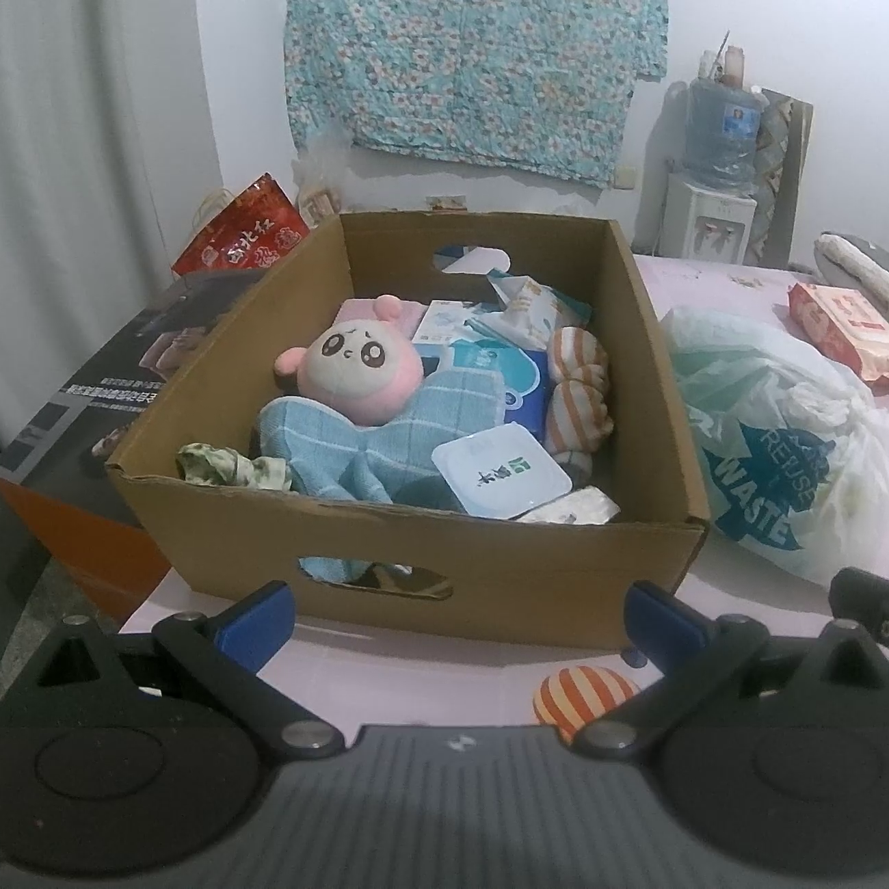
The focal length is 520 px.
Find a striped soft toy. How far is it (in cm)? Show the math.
Pixel: (578, 421)
Endpoints: (549, 406), (605, 407)
Span in the image = √((605 - 549)² + (407 - 406)²) = 56 px
Real span ≈ 4.1 cm
Distance from the camera = focal length · real span / span in the image = 520 · 4.1 / 56 = 38.1 cm
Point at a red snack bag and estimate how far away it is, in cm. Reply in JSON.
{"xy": [258, 226], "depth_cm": 132.8}
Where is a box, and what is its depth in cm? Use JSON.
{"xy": [513, 581], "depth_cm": 23.6}
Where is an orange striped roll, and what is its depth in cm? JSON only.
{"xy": [574, 695], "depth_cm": 25.2}
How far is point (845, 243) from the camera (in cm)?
55.8
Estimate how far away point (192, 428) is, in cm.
29.6
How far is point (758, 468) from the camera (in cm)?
26.9
